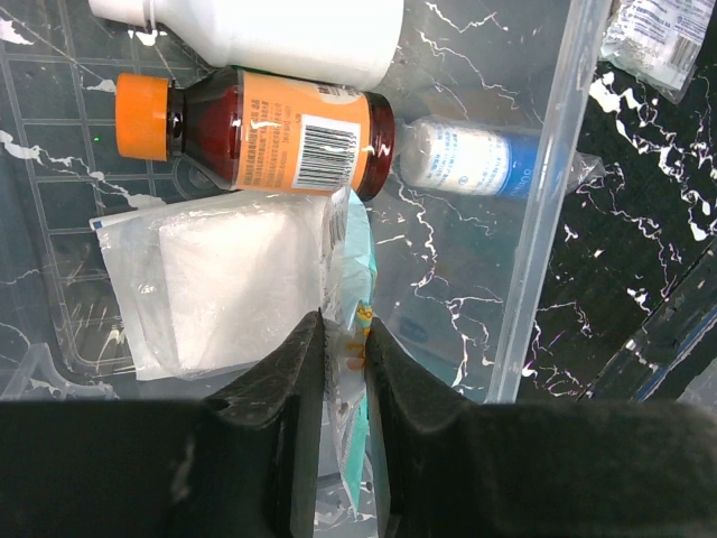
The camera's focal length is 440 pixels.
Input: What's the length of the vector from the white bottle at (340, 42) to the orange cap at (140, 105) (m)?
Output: 0.071
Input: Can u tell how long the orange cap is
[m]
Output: 0.028
